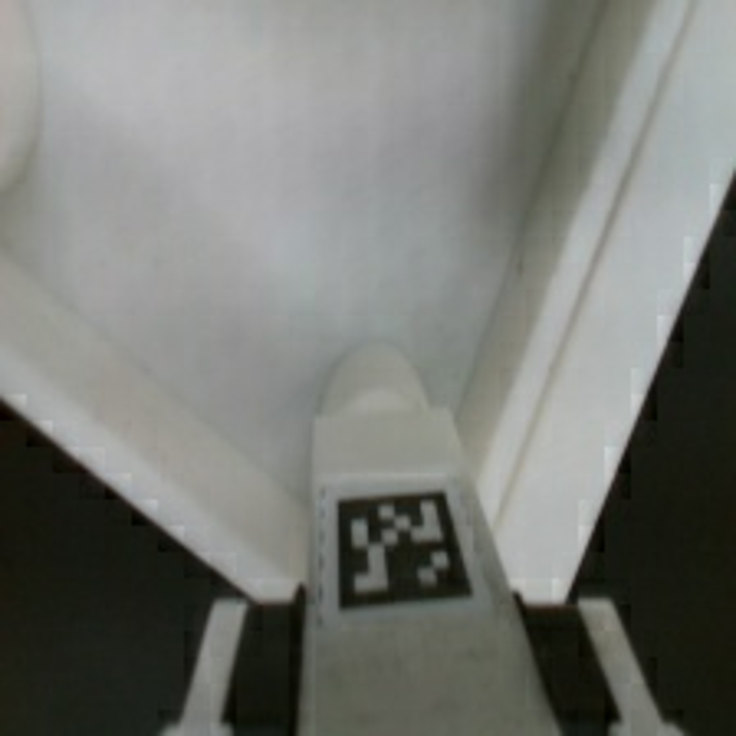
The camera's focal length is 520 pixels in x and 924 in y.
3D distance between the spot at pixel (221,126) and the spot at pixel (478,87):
6.6 cm
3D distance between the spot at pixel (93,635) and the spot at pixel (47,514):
2.4 cm
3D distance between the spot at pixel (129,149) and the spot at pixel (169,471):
4.8 cm
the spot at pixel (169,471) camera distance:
11.9 cm
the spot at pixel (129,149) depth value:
13.2 cm
